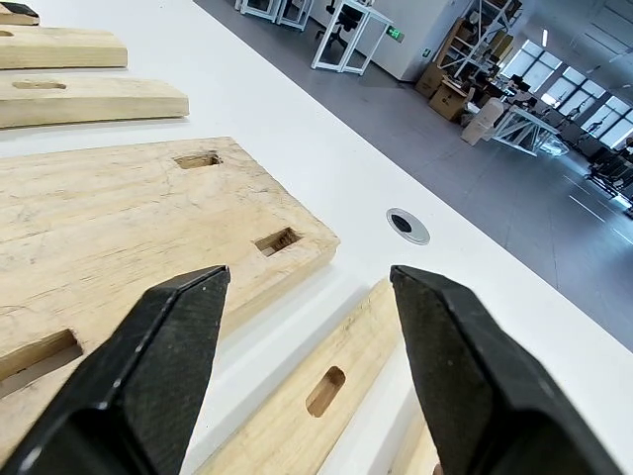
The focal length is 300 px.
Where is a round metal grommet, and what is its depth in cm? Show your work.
Position in the image: (403, 222)
Edge pixels: (390, 209), (425, 243)
Apparent size = √((425 - 390)² + (243 - 209)²) = 49 px
Physical size ≈ 5.7 cm
Distance = focal length × physical size / apparent size = 300 × 5.7 / 49 = 34.9 cm
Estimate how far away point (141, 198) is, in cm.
17.7
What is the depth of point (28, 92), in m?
0.199
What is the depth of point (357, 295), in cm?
23.8
